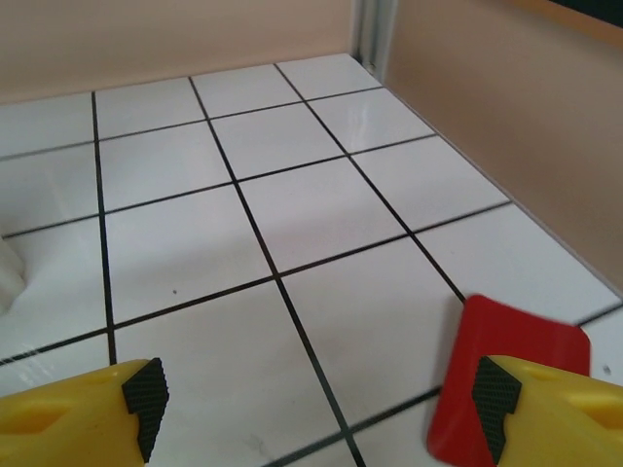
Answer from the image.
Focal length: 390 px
the worktop near column 321, row 214/the spot at column 207, row 68 closer to camera: worktop near column 321, row 214
distance camera to the spot at column 498, row 335 (inches): 7.9
the spot at column 525, row 171 depth estimate (inches): 12.9
the spot at column 91, row 347 camera distance (inches): 8.2
estimated 3D distance, the worktop near column 321, row 214 to the spot at column 597, row 53 (inches): 8.7
camera depth of the spot at column 597, row 53 (inches): 10.4
the spot at column 429, row 245 depth beyond the spot at column 507, row 307 (inches): 2.0
